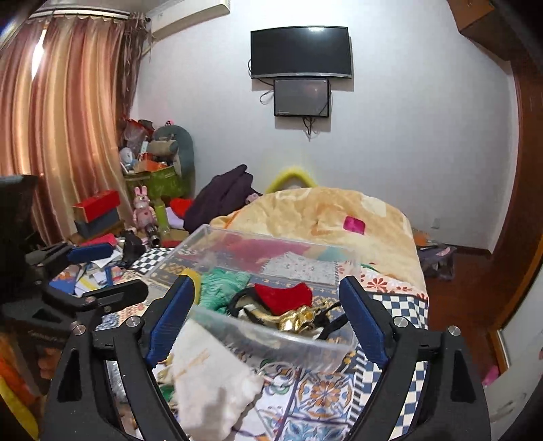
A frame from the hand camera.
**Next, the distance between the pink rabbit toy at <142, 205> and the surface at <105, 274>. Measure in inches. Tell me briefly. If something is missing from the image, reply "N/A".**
They're about 18.8 inches apart.

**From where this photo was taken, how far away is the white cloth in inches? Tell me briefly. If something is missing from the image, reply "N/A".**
Maybe 6.2 inches.

